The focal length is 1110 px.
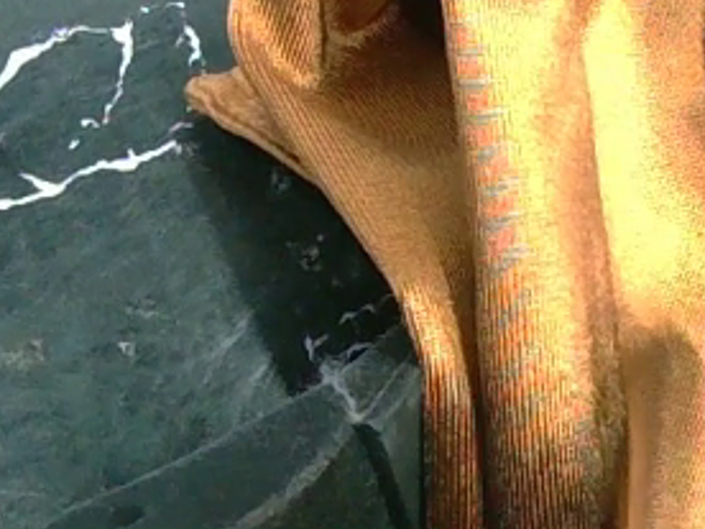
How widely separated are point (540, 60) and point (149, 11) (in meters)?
0.069

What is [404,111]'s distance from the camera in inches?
5.34

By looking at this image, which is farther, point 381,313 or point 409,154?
point 381,313

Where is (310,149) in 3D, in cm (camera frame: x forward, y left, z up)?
(13.3, 0.4, 1.3)

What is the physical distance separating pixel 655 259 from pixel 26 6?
0.093 m

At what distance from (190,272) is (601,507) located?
0.216 ft

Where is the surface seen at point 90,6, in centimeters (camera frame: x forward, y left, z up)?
(16.3, 3.5, 3.6)

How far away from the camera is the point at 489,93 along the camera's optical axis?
0.115 metres

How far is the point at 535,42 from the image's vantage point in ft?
0.380

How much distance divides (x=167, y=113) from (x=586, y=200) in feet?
0.217

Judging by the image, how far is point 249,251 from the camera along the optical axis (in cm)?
15.7

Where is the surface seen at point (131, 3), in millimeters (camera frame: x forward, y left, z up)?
(164, 29, 36)

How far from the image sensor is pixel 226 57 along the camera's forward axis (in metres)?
0.164

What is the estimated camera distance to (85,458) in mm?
149

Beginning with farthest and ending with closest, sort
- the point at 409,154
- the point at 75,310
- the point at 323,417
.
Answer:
the point at 75,310 > the point at 409,154 > the point at 323,417

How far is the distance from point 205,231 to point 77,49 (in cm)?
3.0

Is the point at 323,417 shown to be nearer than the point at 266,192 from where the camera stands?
Yes

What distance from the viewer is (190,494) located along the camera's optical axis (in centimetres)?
8.7

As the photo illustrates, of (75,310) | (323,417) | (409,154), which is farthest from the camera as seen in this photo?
(75,310)

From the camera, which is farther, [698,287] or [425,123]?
[698,287]

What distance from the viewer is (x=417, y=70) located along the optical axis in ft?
0.455

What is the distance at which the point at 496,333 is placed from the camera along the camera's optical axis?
0.116 meters
